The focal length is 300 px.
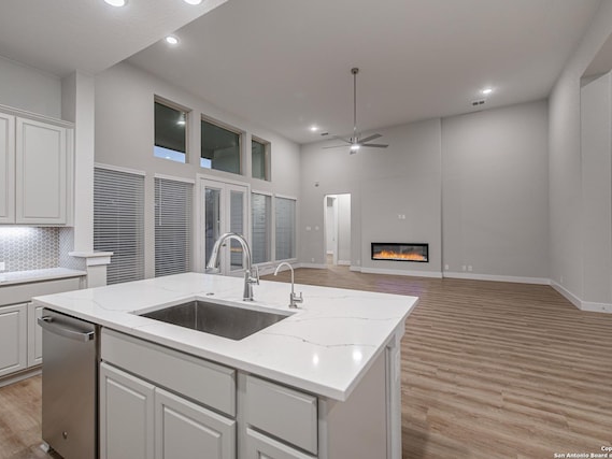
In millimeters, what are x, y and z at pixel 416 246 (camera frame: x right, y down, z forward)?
(2858, 444, 7672)

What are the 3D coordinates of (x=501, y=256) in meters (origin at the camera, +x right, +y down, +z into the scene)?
(4.47, 0.61, 6.81)

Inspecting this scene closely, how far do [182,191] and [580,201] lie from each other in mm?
6483

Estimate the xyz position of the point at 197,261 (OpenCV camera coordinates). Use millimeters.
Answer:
(-2076, 615, 5605)

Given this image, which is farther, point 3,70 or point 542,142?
point 542,142

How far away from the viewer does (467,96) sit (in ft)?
20.0

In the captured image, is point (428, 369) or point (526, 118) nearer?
point (428, 369)

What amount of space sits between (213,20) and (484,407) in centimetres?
486

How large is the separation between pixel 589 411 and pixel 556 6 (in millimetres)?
4425

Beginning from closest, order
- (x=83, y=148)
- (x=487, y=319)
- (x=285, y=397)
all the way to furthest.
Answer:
(x=285, y=397), (x=83, y=148), (x=487, y=319)

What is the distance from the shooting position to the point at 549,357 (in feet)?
9.50

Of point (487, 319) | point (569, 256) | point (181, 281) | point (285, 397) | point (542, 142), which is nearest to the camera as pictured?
point (285, 397)

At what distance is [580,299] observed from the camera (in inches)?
176

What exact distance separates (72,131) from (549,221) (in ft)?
27.7

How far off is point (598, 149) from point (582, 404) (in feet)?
12.6

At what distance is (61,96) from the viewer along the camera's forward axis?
344 cm

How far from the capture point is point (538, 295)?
17.9ft

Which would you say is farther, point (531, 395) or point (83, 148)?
point (83, 148)

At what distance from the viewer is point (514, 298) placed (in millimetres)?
5233

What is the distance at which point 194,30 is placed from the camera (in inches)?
152

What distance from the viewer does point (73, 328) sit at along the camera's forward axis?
1506mm

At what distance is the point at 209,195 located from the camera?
608 cm

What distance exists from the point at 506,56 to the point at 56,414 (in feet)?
21.8
